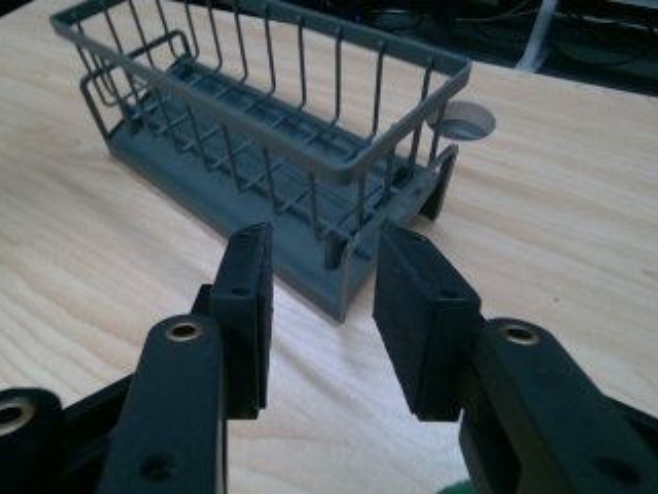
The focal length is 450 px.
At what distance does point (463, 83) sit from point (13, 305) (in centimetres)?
26.9

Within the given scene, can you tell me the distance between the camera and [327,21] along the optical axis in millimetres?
236

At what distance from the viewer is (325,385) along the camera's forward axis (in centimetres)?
21.4

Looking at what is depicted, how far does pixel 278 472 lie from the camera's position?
19.0 cm

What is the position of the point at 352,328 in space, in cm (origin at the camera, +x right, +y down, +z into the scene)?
(1.2, 4.2, 23.3)

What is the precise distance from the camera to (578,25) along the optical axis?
1662 mm

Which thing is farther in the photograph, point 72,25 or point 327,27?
point 72,25

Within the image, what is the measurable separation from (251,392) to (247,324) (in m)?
0.01

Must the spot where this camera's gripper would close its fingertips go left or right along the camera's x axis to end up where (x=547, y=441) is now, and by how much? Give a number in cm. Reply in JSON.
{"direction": "right", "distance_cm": 2.6}

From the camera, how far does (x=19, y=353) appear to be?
0.742 ft

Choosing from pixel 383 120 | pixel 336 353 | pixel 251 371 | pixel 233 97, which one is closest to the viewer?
pixel 251 371

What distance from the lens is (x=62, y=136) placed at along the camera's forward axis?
13.70 inches

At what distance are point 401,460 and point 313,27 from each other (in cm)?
22.0

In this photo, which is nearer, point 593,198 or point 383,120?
point 593,198

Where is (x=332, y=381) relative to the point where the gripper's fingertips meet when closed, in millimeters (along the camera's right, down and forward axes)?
(2, 58, 102)

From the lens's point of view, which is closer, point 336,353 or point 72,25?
point 336,353

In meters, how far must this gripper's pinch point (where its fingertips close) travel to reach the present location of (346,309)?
0.12

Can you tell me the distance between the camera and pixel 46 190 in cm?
30.8

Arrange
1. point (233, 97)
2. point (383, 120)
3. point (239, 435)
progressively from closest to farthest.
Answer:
point (239, 435) → point (233, 97) → point (383, 120)

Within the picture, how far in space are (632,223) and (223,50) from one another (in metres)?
0.36

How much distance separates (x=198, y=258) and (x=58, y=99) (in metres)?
0.25

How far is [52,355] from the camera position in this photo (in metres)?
0.23

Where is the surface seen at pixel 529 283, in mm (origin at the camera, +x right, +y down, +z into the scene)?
(107, 19, 249)

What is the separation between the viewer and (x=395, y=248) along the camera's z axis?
9.5cm

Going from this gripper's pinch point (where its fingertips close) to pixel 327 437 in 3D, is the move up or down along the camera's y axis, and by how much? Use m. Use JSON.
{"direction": "down", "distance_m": 0.078}

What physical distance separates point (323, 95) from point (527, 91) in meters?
0.16

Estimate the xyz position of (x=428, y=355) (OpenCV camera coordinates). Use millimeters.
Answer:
(17, 19, 79)
